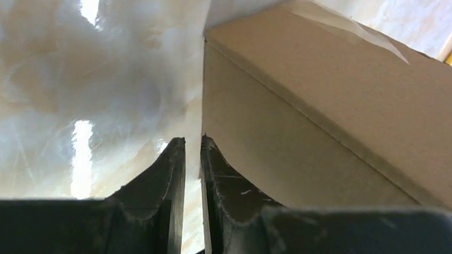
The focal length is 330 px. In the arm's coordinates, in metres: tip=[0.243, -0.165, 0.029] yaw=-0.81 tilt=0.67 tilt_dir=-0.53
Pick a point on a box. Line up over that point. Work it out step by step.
Box: at (328, 112)
Where the gripper would land: (171, 125)
Error right in the image ≈ 0.017 m
Error up in the image ≈ 0.045 m
Image right, in the arm's axes = (cos(yaw), sin(yaw)) = (cos(-0.81), sin(-0.81)) = (0.689, -0.724)
Image up, in the arm's axes = (-sin(yaw), cos(yaw)) = (0.724, 0.689)
Move = error right × image right + error up × image up = 0.017 × (0.689, -0.724) + 0.045 × (0.724, 0.689) = (0.044, 0.019) m
New position = tip + move = (0.243, -0.165) + (0.044, 0.019) = (0.287, -0.146) m
Distance to move = √(0.044² + 0.019²) = 0.048 m
Already lined up (within 0.02 m)? 0.048 ≥ 0.02, so no
